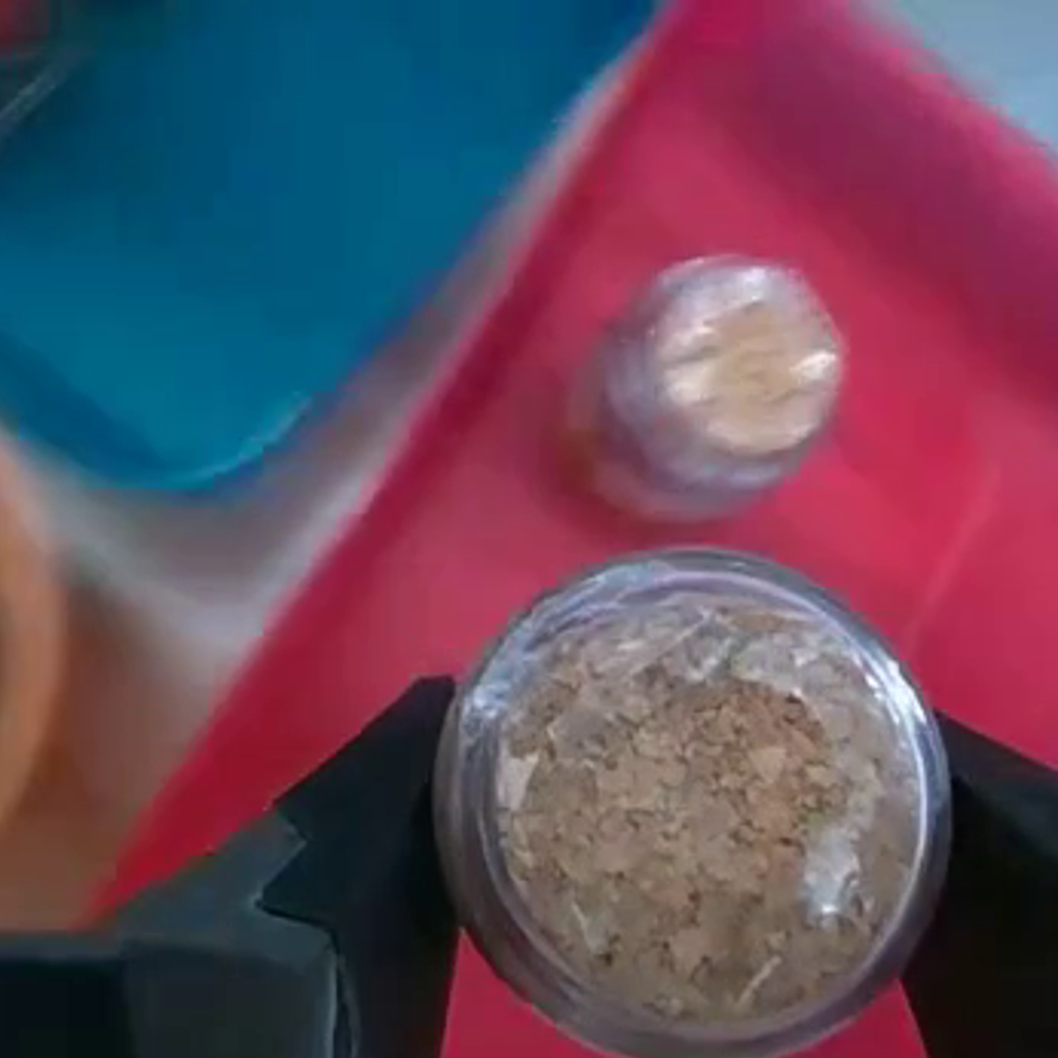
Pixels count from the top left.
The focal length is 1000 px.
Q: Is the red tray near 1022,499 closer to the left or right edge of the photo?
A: right
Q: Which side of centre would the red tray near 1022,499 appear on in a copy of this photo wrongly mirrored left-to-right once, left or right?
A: left
